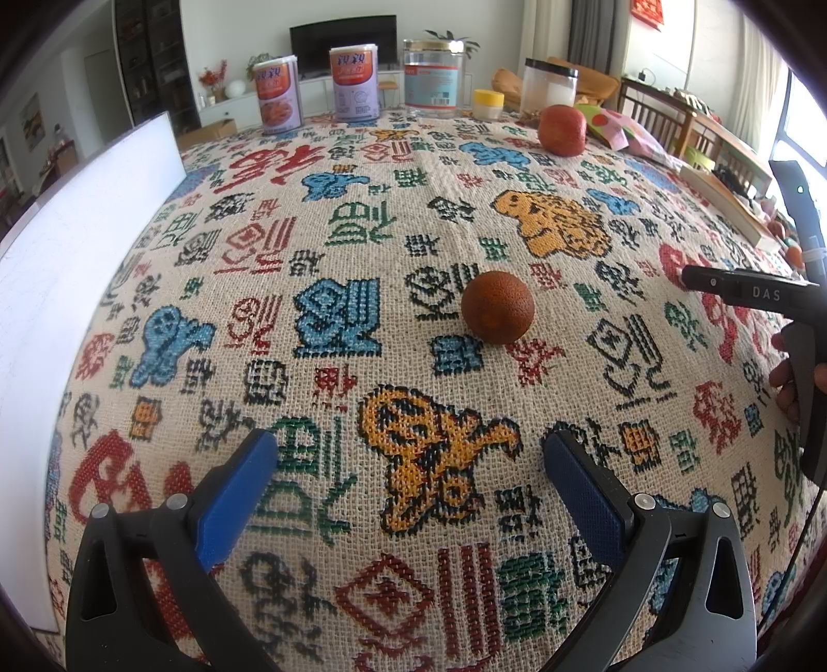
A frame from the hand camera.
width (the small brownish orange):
31 millimetres
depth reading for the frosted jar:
326 millimetres
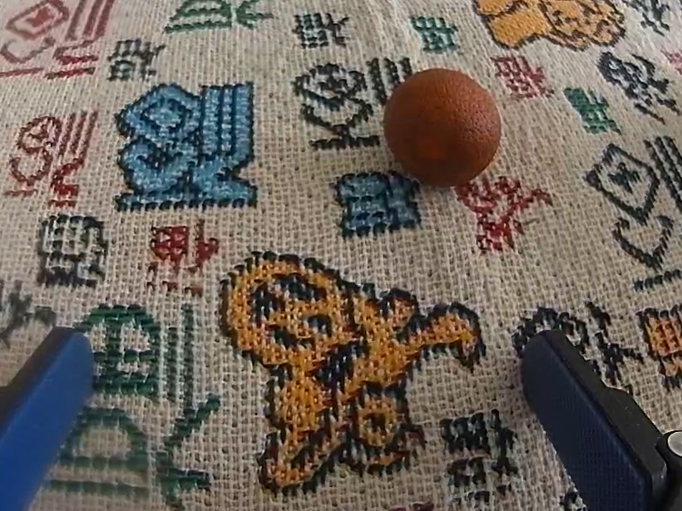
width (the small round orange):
31 millimetres
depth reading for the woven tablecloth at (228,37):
181 millimetres
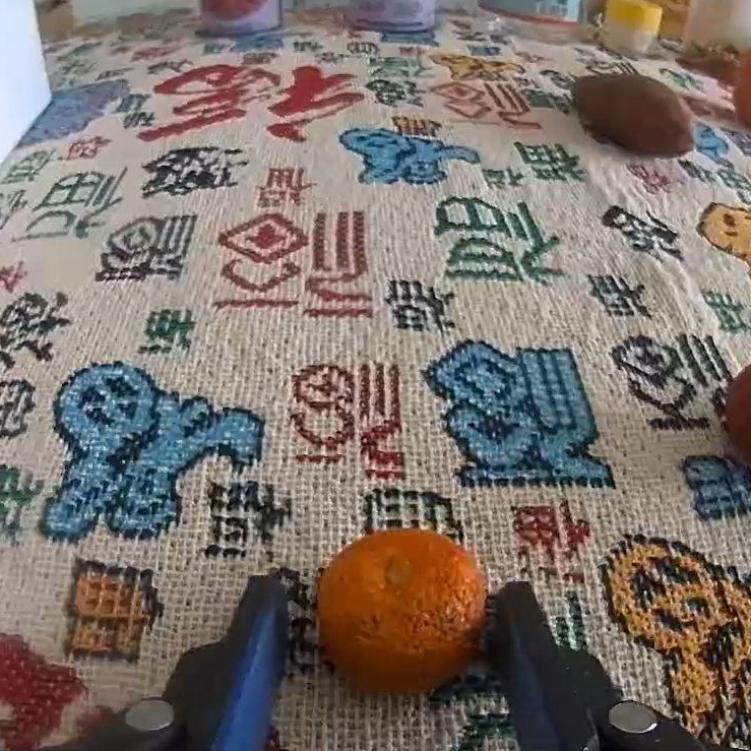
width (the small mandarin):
31 millimetres
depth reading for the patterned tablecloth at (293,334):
180 millimetres
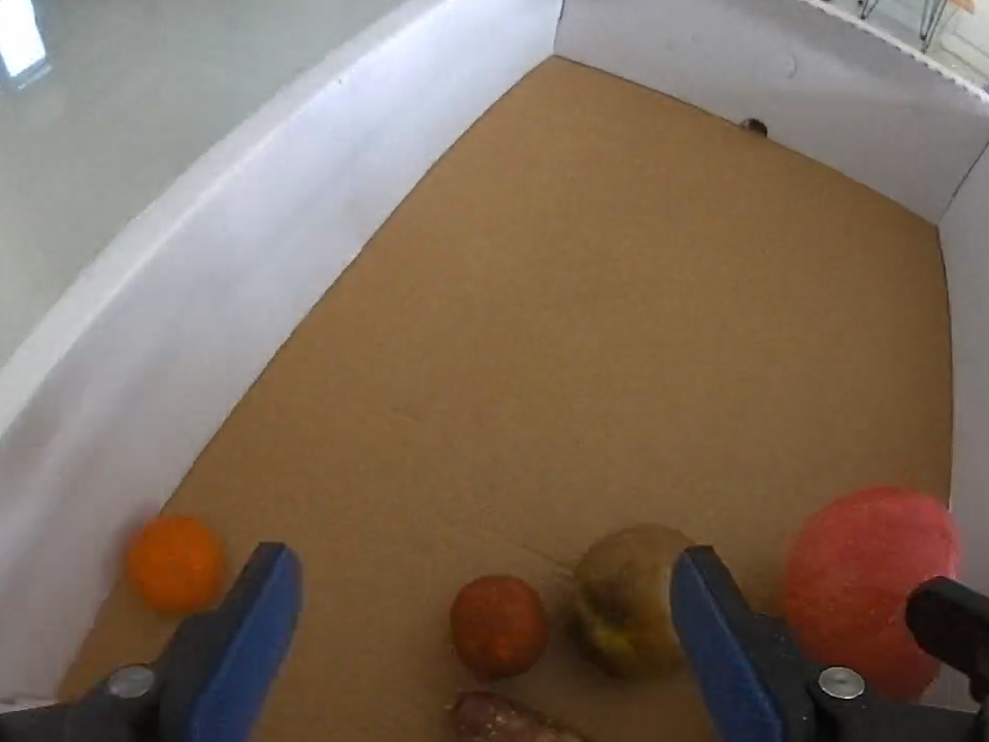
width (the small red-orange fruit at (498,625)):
29 millimetres
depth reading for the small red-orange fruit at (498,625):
172 millimetres
